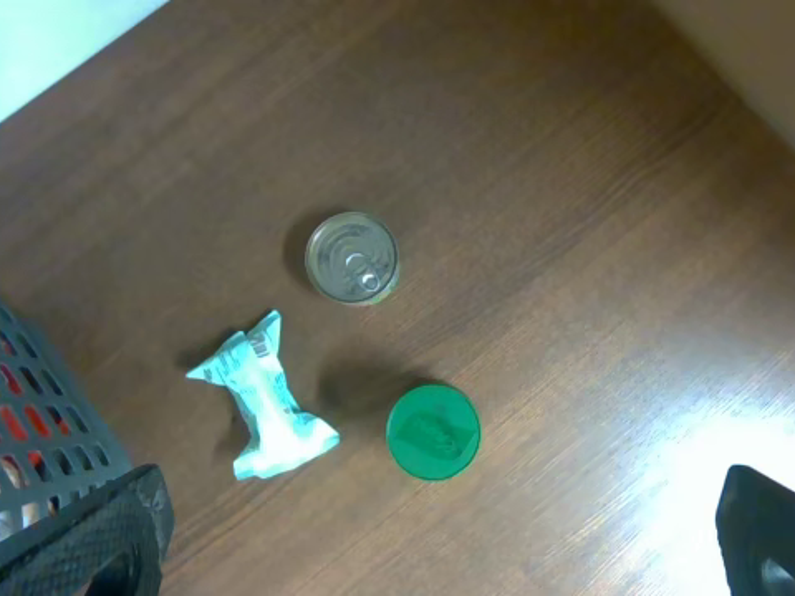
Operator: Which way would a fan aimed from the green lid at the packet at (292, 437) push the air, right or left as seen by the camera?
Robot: left
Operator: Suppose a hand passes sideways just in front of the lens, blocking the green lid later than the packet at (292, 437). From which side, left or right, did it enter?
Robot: left
